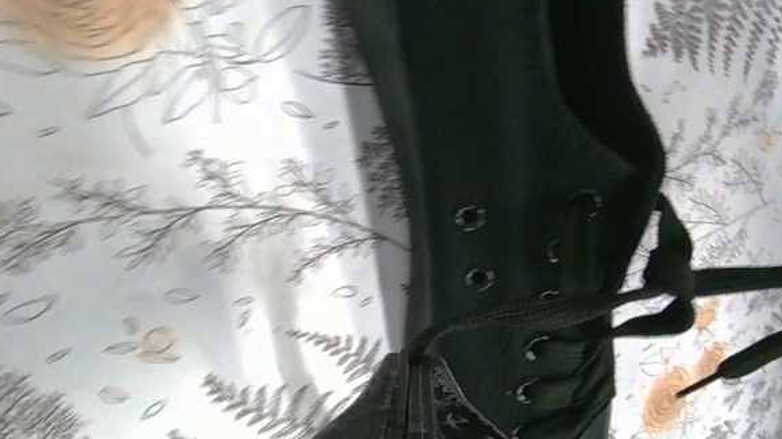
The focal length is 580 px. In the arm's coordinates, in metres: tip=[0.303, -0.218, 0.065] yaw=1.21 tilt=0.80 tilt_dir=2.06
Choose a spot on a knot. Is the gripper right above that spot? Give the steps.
Knot: pixel (669, 271)
Going straight down, the gripper lands at: (328, 310)
Error right in the picture ≈ 0.090 m
Error up in the picture ≈ 0.014 m
Picture right, in the arm's axes = (cos(yaw), sin(yaw)) = (cos(1.21), sin(1.21)) = (0.353, 0.936)
Picture up, in the arm's axes = (-sin(yaw), cos(yaw)) = (-0.936, 0.353)
Move = error right × picture right + error up × picture up = 0.090 × (0.353, 0.936) + 0.014 × (-0.936, 0.353) = (0.019, 0.089) m
Target = tip + move = (0.303, -0.218) + (0.019, 0.089) = (0.322, -0.129) m
Length of the move = √(0.019² + 0.089²) = 0.091 m
Lined up (within 0.02 m)? 0.091 ≥ 0.02, so no
